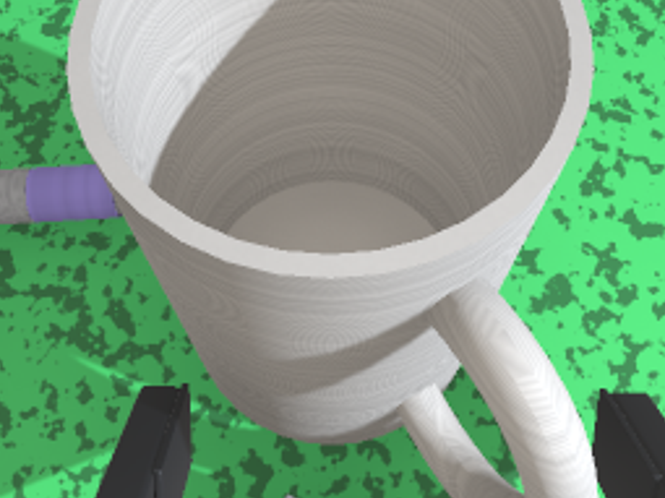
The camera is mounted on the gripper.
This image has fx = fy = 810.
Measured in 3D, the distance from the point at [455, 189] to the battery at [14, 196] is 4.3 inches.
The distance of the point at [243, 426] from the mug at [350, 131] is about 2.9 inches.
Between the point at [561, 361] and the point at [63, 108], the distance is 6.0 inches.
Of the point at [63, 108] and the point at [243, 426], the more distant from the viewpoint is the point at [63, 108].
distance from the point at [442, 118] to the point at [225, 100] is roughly 1.8 inches
